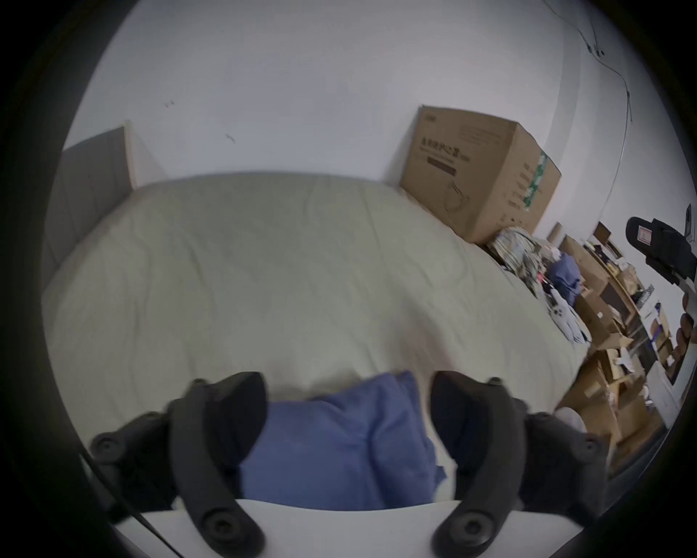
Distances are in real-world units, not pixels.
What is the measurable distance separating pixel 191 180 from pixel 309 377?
99.7 cm

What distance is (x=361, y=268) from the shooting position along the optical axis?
428 mm

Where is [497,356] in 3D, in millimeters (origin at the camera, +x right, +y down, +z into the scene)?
(292, 151, 318)

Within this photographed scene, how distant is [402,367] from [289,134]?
3.330 ft

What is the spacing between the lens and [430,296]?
0.41 m

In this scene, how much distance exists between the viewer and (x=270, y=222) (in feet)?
1.63

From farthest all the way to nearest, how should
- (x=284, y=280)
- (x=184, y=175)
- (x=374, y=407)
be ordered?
(x=184, y=175) → (x=284, y=280) → (x=374, y=407)

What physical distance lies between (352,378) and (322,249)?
28.7 cm

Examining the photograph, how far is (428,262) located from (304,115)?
2.788ft

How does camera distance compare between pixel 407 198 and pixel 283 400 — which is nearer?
pixel 283 400

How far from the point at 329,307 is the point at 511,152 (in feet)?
2.47

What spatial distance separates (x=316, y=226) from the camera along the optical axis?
52.1cm

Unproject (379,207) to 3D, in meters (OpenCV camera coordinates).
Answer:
(0.110, -0.265, 0.722)

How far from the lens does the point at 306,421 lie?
0.607ft

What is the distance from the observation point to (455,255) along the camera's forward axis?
57.6cm

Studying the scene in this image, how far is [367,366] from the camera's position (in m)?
0.27

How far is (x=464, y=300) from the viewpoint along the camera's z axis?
42.2cm

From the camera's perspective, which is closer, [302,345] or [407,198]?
[302,345]

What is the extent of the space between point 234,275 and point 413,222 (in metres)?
0.59

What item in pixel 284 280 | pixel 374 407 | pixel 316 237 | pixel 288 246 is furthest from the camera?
pixel 316 237

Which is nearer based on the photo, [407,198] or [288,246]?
[288,246]

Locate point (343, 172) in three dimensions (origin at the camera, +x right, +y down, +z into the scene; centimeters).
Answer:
(-2.7, -56.5, 99.0)

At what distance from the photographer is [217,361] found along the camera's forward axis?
0.22 meters
